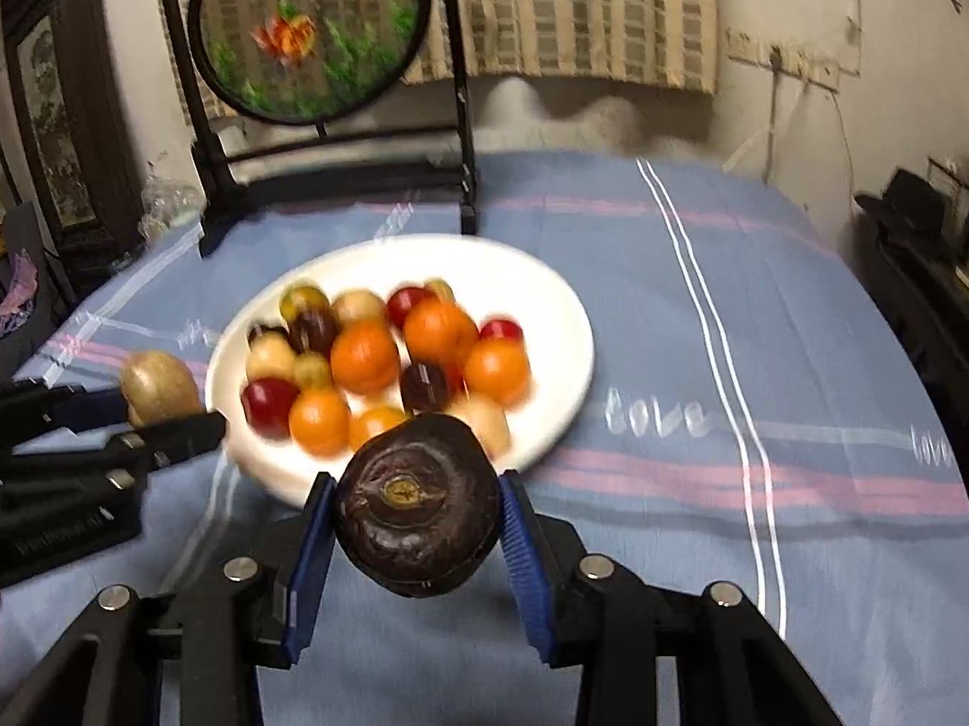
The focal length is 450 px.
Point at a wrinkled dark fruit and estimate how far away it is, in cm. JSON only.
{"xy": [416, 500], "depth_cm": 10.6}
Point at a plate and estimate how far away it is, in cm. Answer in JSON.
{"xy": [493, 277], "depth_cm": 34.4}
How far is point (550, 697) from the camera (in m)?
0.147
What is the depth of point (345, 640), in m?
0.180
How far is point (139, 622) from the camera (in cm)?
6.1
